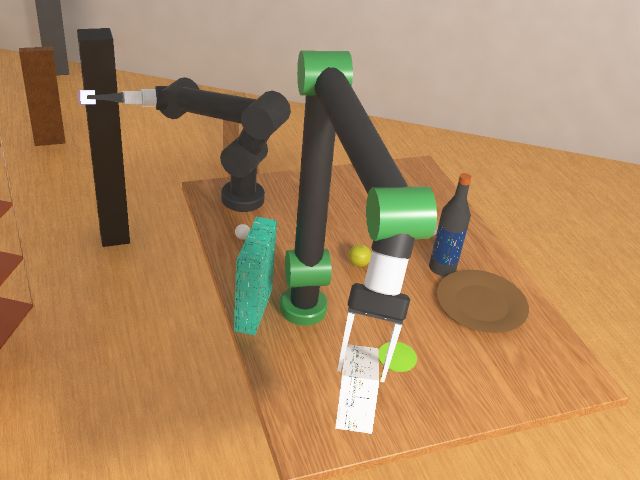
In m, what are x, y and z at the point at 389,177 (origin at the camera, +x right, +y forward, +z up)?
(0.118, 1.262, 0.107)

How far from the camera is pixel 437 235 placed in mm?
1969

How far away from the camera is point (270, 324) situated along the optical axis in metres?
1.811

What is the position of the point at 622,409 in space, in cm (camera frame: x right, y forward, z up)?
(120.0, 293.7, -67.2)

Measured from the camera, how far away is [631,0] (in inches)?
155.32

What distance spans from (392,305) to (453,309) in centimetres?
67.4

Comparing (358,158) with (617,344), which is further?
(617,344)

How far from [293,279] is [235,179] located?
51.0 cm

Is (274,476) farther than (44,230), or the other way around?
(44,230)

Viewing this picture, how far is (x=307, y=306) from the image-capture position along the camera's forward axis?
1.808 m

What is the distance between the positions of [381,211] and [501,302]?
0.862 metres

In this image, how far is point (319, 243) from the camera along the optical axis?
1.704 metres

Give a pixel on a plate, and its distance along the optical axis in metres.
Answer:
(483, 301), 1.945 metres

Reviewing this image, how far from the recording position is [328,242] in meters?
2.087

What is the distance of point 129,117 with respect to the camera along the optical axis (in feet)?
14.330

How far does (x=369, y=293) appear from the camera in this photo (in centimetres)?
126.5

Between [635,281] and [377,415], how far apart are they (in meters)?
2.423

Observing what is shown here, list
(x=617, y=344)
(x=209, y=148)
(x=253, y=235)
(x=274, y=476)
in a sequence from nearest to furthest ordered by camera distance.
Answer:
(x=253, y=235) < (x=274, y=476) < (x=617, y=344) < (x=209, y=148)
